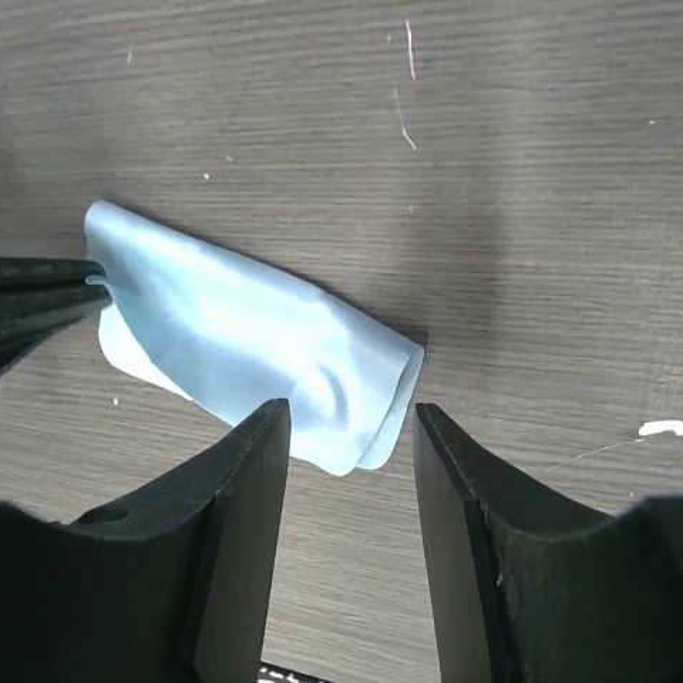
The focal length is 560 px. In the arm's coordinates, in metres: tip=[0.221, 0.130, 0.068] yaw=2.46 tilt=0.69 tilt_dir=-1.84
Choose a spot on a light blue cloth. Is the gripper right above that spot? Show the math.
Light blue cloth: at (209, 323)
Spot straight below the gripper: (397, 365)
Offset right in the image ≈ -0.079 m
Offset up in the image ≈ 0.008 m
Image right, in the arm's axes = (cos(yaw), sin(yaw)) = (cos(2.46), sin(2.46)) = (-0.777, 0.630)
Image up, in the arm's axes = (-sin(yaw), cos(yaw)) = (-0.630, -0.777)
Move = offset right * image right + offset up * image up = -0.079 * (-0.777, 0.630) + 0.008 * (-0.630, -0.777) = (0.056, -0.056) m
Target = tip + move = (0.221, 0.130) + (0.056, -0.056) = (0.277, 0.074) m
Distance to move = sqrt(0.056^2 + (-0.056)^2) = 0.079 m
Lined up (within 0.02 m)? 0.079 >= 0.02, so no
